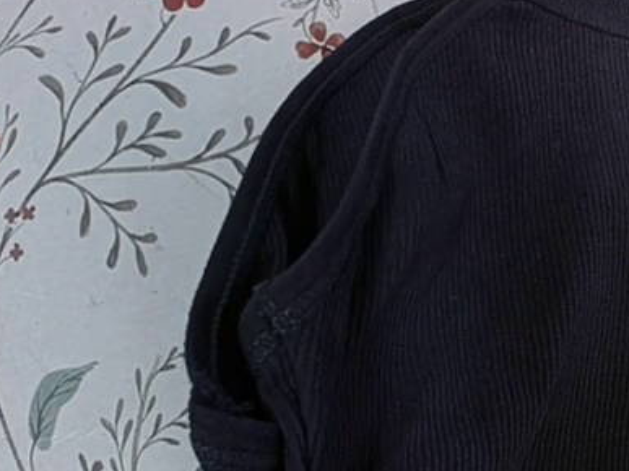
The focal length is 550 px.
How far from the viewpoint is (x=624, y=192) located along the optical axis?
0.144 meters

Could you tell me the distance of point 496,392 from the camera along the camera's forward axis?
129 mm

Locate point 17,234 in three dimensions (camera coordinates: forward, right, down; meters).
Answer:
(0.134, -0.079, 0.000)

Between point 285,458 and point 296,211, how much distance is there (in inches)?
2.37

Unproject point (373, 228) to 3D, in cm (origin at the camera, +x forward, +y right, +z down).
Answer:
(13.2, 1.4, -0.2)

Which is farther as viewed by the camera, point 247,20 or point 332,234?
point 247,20

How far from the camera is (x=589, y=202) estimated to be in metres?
0.141

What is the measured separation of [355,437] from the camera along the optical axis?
0.121 m

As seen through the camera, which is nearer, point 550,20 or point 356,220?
point 356,220

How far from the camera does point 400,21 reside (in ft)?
0.497

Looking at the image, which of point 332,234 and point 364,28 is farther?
point 364,28

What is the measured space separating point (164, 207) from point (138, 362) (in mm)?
41

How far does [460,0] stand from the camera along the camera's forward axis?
0.484 ft

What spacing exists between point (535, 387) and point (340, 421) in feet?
0.169

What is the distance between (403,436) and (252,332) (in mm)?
51

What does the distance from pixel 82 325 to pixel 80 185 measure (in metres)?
0.037

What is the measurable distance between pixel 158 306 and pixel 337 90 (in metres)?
0.072

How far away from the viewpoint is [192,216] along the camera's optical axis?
140 millimetres

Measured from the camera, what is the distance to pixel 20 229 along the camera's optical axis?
0.134 metres

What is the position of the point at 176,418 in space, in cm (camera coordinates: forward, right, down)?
(13.1, -3.4, 4.6)

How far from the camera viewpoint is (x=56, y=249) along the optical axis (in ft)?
0.440
